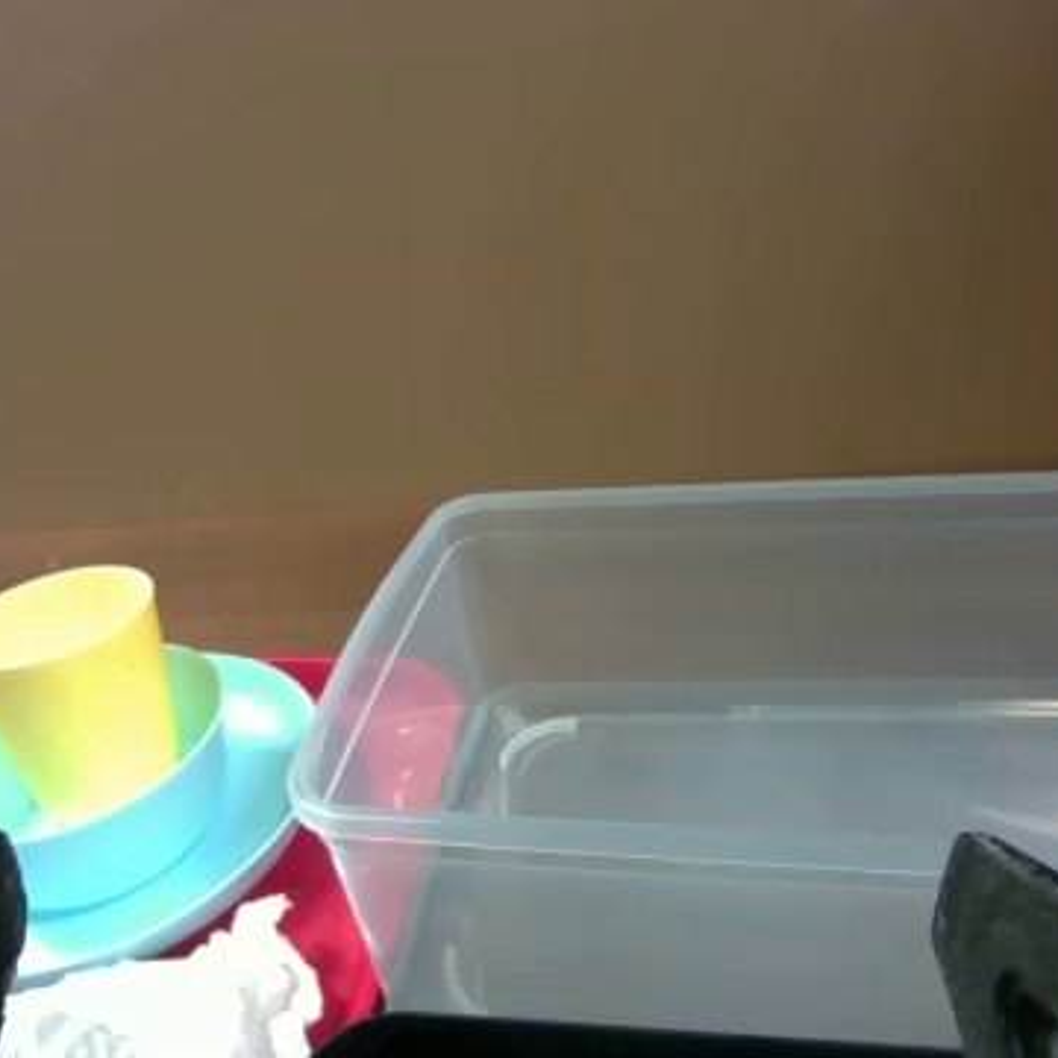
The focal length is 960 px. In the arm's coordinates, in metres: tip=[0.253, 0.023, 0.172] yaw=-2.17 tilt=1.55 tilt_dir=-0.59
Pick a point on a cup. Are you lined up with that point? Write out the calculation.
Cup: pixel (54, 648)
Spot straight below the gripper: below the image
Error right in the image ≈ -0.176 m
Error up in the image ≈ 0.229 m
Image right, in the arm's axes = (cos(yaw), sin(yaw)) = (cos(-2.17), sin(-2.17)) = (-0.564, -0.826)
Image up, in the arm's axes = (-sin(yaw), cos(yaw)) = (0.826, -0.564)
Move = error right × image right + error up × image up = -0.176 × (-0.564, -0.826) + 0.229 × (0.826, -0.564) = (0.288, 0.016) m
Goal = tip + move = (0.253, 0.023) + (0.288, 0.016) = (0.541, 0.039) m
Length of the move = √(0.288² + 0.016²) = 0.288 m
Lined up (within 0.02 m)? 0.288 ≥ 0.02, so no
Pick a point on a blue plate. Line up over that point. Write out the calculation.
Blue plate: pixel (80, 938)
Spot straight below the gripper: below the image
Error right in the image ≈ -0.160 m
Error up in the image ≈ 0.158 m
Image right, in the arm's axes = (cos(yaw), sin(yaw)) = (cos(-2.17), sin(-2.17)) = (-0.564, -0.826)
Image up, in the arm's axes = (-sin(yaw), cos(yaw)) = (0.826, -0.564)
Move = error right × image right + error up × image up = -0.160 × (-0.564, -0.826) + 0.158 × (0.826, -0.564) = (0.221, 0.043) m
Goal = tip + move = (0.253, 0.023) + (0.221, 0.043) = (0.474, 0.066) m
Length of the move = √(0.221² + 0.043²) = 0.225 m
Lined up before the move (within 0.02 m)? 0.225 ≥ 0.02, so no
